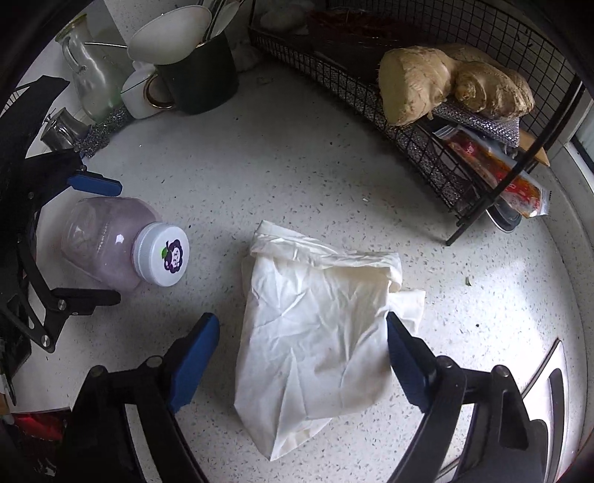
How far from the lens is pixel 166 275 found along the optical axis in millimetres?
113

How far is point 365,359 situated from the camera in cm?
8.1

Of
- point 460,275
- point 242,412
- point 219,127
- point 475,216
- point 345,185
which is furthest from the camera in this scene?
point 219,127

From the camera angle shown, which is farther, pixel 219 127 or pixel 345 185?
pixel 219 127

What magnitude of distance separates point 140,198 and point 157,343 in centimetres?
13.9

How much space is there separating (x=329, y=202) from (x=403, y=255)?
0.062m

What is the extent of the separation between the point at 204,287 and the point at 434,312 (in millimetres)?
149

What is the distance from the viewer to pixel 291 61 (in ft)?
0.635

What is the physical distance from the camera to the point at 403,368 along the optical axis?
0.074m

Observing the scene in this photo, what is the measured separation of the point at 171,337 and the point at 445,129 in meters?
0.220

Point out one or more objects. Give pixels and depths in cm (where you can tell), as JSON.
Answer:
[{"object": "red packet", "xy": [498, 171]}, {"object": "bottle", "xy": [108, 242], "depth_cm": 10.6}, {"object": "steel scrubber", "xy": [100, 130]}, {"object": "black wire rack", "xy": [427, 141]}, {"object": "dark mug", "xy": [201, 82], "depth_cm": 18.5}, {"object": "white bag", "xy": [319, 342], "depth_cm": 8.5}]

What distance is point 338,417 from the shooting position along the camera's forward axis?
10.3cm

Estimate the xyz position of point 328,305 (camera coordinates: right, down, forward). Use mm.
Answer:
(12, 21, 91)

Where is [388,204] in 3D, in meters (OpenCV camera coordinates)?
(0.062, -0.035, 0.149)

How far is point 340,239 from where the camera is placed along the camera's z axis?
0.144 meters

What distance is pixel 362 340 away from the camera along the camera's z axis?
0.273 feet

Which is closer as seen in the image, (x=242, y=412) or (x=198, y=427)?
(x=242, y=412)

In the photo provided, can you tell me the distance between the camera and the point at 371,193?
154 mm
